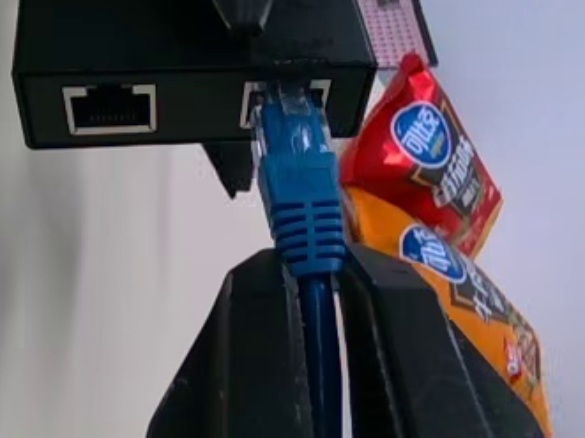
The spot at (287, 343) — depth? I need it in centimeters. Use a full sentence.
The spot at (287, 343) has a depth from the camera of 7.2 centimeters.
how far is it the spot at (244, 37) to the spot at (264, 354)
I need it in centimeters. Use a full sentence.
A string stretched from the spot at (244, 37) to the spot at (264, 354) would measure 6.3 centimeters.
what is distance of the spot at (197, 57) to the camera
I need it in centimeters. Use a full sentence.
The distance between the lens and the spot at (197, 57) is 11.3 centimeters.
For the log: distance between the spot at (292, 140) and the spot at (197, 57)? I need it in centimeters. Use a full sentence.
The distance separating the spot at (292, 140) and the spot at (197, 57) is roughly 2.2 centimeters.
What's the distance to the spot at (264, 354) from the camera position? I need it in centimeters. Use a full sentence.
The camera is separated from the spot at (264, 354) by 7.0 centimeters.
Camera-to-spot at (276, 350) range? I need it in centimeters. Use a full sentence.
The depth at the spot at (276, 350) is 7.1 centimeters.
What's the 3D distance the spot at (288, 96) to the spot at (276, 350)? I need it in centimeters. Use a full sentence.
The straight-line distance between the spot at (288, 96) and the spot at (276, 350) is 5.4 centimeters.
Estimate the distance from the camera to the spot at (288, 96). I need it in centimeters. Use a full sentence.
The picture puts the spot at (288, 96) at a depth of 11.4 centimeters.
